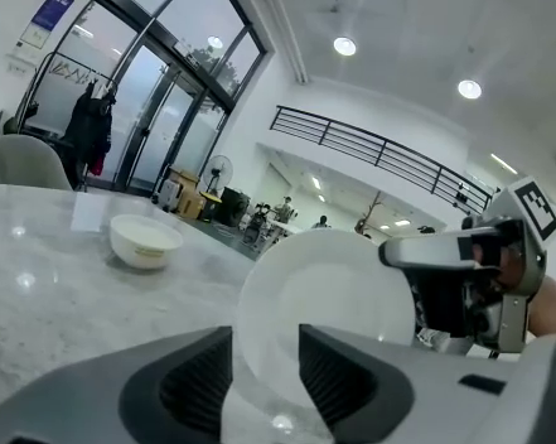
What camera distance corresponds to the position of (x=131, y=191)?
2827 millimetres

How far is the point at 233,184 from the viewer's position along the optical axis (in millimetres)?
4950

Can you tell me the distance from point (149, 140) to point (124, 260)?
359.4 cm

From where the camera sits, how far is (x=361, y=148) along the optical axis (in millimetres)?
4375

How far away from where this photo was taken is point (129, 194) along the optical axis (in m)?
2.75

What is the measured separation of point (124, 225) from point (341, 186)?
5643 mm

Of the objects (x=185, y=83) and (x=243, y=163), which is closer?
(x=185, y=83)

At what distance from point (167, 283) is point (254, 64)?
549.8 centimetres

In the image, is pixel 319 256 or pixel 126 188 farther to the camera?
pixel 126 188

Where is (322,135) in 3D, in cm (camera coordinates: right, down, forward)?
(115.2, -224.4, 468.2)

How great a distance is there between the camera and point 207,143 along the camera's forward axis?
4038mm

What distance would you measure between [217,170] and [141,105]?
6.724 ft

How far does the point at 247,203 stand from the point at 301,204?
283.6cm

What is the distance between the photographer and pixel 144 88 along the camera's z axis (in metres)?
2.26

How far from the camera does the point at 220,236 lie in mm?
3280

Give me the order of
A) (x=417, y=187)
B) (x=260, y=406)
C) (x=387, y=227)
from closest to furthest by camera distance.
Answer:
(x=260, y=406), (x=417, y=187), (x=387, y=227)

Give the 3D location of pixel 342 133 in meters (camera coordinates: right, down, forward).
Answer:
(1.641, -2.268, 4.523)

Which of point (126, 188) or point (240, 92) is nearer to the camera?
point (126, 188)

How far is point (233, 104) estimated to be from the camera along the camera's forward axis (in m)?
4.03

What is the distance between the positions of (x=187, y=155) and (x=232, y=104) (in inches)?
64.63

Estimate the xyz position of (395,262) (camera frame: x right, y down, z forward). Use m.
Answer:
(0.096, 0.032, 0.141)

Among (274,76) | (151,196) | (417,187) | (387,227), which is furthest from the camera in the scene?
(387,227)

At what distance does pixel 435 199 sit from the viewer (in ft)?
12.29
